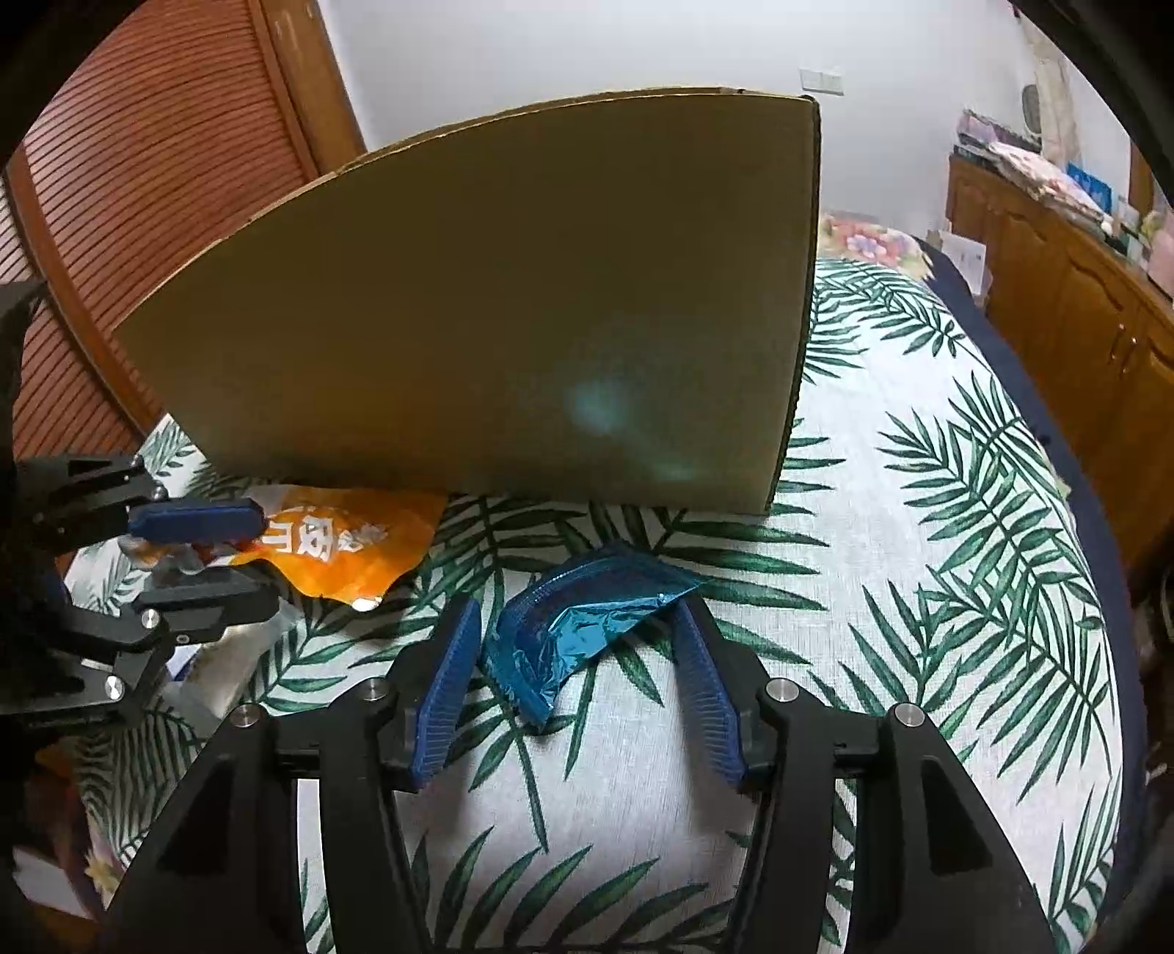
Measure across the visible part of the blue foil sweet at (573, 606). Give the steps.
Real size ~ 2.7 cm
Edges: (545, 575), (608, 645)
Apparent size = sqrt((608 - 545)**2 + (645 - 575)**2) = 94 px
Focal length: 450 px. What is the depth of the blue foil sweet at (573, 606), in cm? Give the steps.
Depth = focal length * real size / apparent size = 450 * 2.7 / 94 = 12.9 cm
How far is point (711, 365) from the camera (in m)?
0.099
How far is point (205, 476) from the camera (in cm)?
22.9
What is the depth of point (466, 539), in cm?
15.9
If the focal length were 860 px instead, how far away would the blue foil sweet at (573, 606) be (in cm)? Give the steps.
Depth = focal length * real size / apparent size = 860 * 2.7 / 94 = 24.7 cm
